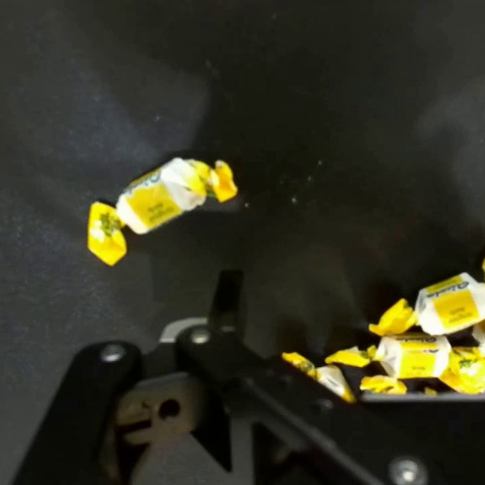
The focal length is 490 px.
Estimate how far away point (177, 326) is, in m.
0.180
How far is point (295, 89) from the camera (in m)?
0.154
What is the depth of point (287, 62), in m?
0.151
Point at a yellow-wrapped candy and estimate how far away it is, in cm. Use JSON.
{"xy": [106, 240], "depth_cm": 15.6}
